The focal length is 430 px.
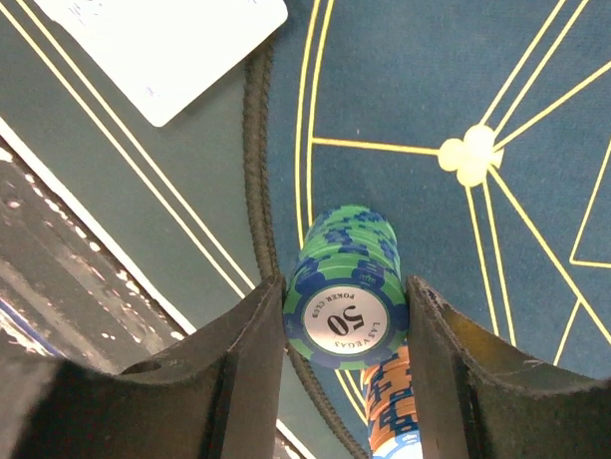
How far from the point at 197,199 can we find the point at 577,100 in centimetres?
15.8

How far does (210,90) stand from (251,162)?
0.102 ft

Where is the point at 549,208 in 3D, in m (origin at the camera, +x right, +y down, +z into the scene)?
(0.103, -0.009, 0.172)

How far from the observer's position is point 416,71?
157mm

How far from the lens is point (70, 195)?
0.20 m

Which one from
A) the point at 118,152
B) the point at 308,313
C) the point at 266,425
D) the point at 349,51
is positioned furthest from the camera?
the point at 118,152

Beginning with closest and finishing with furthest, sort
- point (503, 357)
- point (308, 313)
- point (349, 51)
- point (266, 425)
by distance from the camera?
point (503, 357), point (266, 425), point (308, 313), point (349, 51)

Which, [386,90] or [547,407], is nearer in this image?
[547,407]

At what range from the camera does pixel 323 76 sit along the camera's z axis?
0.16 metres

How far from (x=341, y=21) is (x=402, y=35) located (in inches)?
0.87

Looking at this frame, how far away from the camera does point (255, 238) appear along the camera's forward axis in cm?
19.3

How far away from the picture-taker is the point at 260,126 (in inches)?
6.78

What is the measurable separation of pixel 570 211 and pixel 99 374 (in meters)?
0.18

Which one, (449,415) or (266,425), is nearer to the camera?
(449,415)

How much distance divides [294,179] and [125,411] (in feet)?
0.46

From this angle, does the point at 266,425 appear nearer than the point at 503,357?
No

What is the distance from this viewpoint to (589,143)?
0.16 meters

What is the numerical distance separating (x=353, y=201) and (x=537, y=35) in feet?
0.30

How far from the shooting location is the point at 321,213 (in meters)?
0.18

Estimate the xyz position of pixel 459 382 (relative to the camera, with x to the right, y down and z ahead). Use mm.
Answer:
(27, 27, 74)

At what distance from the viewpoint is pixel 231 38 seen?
0.483ft

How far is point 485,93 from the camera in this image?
15.6 cm

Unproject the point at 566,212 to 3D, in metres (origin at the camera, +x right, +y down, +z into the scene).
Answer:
(0.110, -0.007, 0.171)
